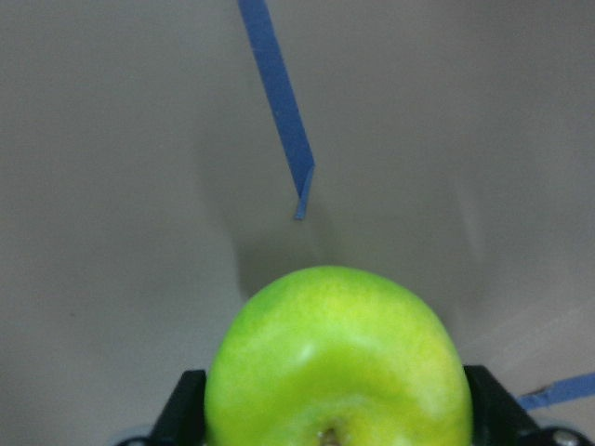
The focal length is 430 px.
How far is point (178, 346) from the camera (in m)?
0.184
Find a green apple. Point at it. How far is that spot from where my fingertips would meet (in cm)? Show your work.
Where the fingertips would meet: pixel (331, 378), depth ≈ 16.0 cm
Green apple: pixel (333, 358), depth ≈ 12.6 cm
Forward = object depth - fingertip depth = 12.6 - 16.0 = -3.4 cm
Right of the fingertips ≈ -0.2 cm
Down from the fingertips ≈ -1.8 cm
Total distance = √(forward² + right² + down²) = √((-3.4)² + (-0.2)² + (-1.8)²) = 3.9 cm
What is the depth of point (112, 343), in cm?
18.7
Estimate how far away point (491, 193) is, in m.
0.162
